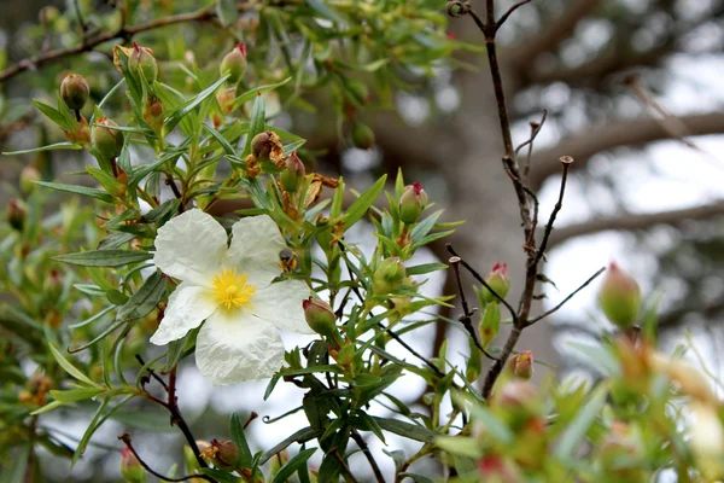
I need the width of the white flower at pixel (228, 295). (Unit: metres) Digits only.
0.062
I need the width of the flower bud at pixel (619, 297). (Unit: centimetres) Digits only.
1.1
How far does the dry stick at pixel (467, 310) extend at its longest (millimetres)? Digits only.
37
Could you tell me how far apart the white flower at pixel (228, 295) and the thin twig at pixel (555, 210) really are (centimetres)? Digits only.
11.5
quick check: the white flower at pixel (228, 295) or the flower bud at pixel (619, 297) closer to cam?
flower bud
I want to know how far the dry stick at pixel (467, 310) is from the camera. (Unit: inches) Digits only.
15.8
